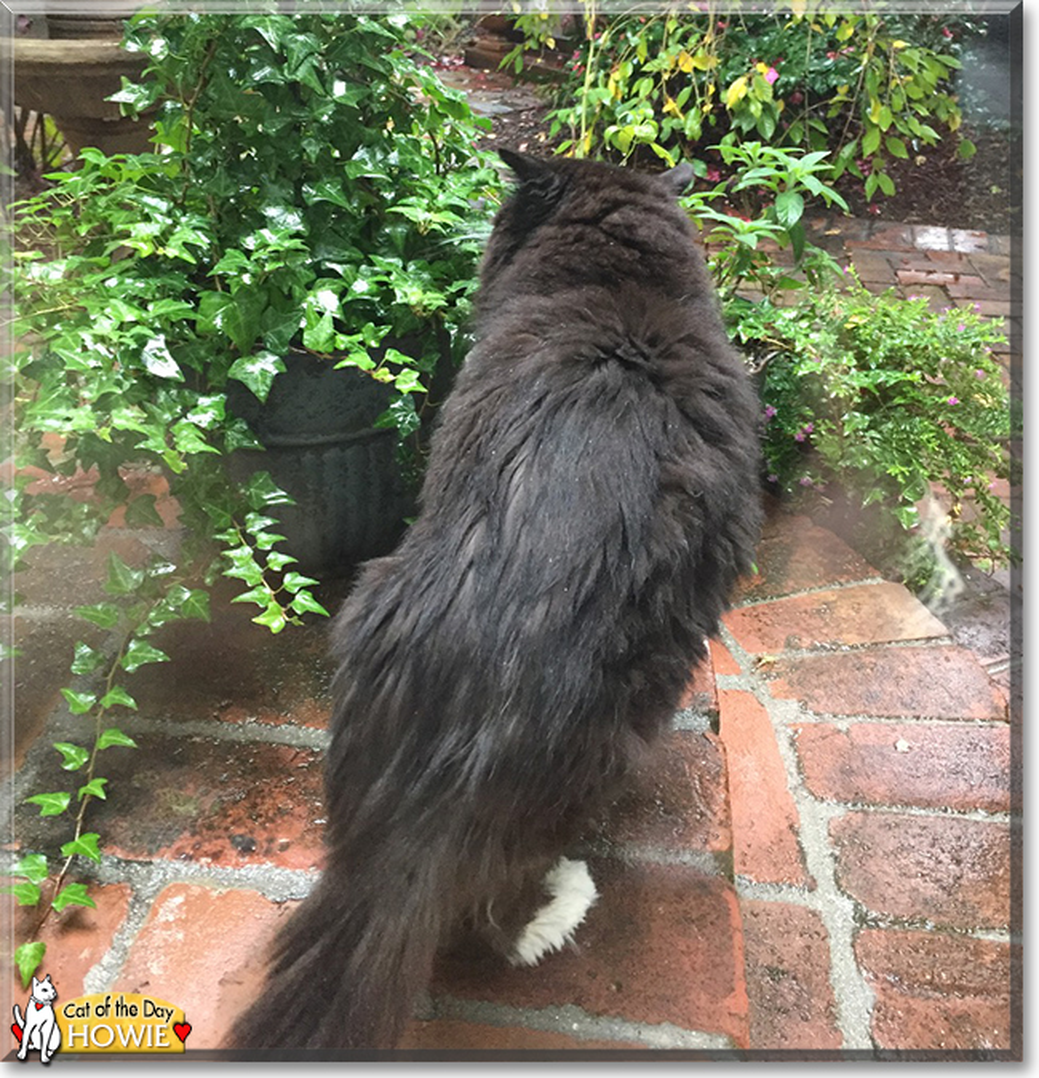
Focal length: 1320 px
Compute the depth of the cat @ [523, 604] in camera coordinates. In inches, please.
29.6 inches.
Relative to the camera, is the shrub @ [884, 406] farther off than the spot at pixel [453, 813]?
Yes.
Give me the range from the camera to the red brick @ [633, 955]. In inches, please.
33.8 inches.
